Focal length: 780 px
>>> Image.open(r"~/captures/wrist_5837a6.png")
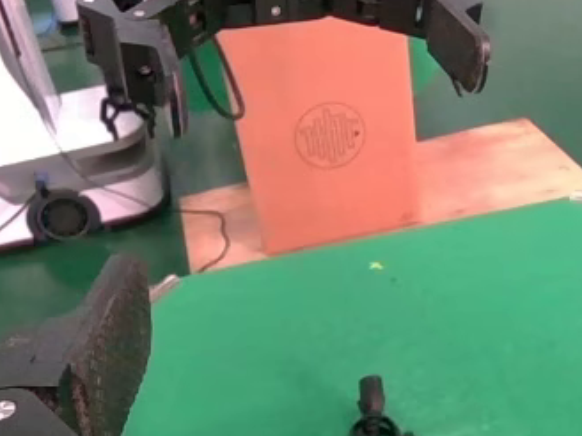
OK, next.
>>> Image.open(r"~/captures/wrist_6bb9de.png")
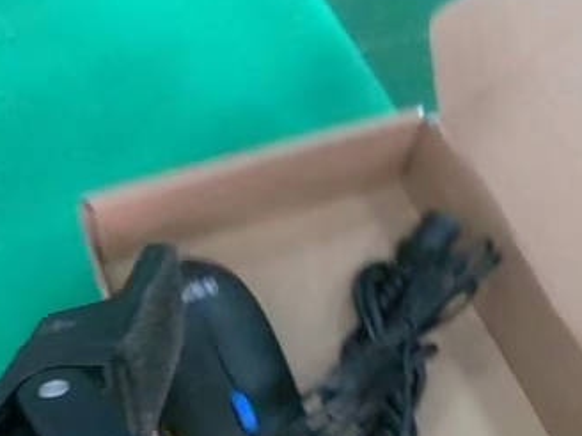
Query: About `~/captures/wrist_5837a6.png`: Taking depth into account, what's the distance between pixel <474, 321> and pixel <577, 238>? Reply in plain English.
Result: Looks like 17.9 centimeters.
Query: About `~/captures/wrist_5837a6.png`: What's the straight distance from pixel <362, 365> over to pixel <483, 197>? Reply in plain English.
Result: The distance is about 31.9 centimeters.
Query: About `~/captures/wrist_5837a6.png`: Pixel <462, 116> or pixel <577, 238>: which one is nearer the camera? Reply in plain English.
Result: Looks like pixel <577, 238>.
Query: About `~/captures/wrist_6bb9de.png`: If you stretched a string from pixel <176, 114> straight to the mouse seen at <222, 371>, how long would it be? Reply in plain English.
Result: 18.1 centimeters
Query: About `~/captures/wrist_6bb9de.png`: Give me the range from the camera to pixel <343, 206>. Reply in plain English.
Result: That's 41.4 centimeters.
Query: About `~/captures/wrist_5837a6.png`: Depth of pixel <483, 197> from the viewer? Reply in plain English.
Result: 92.5 centimeters or so.
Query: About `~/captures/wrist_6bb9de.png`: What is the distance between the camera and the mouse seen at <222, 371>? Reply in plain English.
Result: Estimated at 32.5 centimeters.
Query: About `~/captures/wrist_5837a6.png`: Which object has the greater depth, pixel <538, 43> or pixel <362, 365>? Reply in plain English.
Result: It would be pixel <538, 43>.
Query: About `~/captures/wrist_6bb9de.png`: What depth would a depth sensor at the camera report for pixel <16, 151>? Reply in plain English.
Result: About 42.1 centimeters.
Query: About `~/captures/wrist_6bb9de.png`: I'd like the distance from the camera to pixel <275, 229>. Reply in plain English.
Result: Its depth is about 40.2 centimeters.
